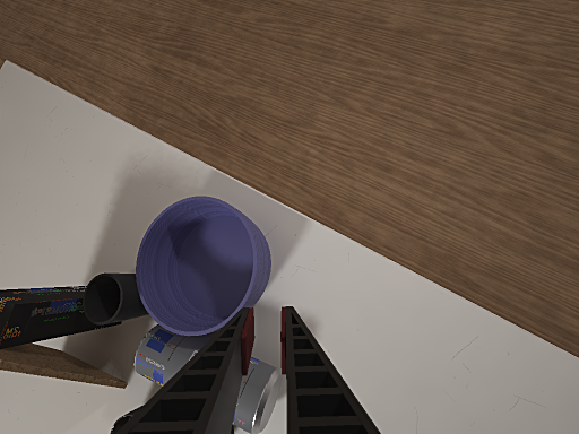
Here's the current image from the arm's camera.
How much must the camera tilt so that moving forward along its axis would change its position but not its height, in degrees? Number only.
71
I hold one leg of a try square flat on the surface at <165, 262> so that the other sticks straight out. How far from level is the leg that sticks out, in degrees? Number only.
7
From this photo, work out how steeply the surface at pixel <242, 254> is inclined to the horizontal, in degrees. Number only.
0
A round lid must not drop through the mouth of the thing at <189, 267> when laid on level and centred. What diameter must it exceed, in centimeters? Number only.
12.2
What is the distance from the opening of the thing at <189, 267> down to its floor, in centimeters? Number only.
5.2
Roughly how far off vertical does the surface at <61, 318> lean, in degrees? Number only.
0
